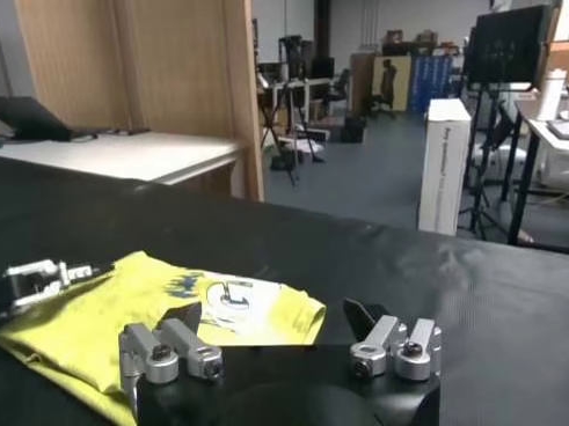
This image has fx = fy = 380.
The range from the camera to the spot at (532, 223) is 2.68 m.
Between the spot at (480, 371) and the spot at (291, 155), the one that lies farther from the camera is the spot at (291, 155).
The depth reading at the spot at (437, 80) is 6.22 m.
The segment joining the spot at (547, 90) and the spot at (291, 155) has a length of 2.69 m.
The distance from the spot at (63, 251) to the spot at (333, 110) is 6.42 m.
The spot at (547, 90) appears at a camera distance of 1.65 m.
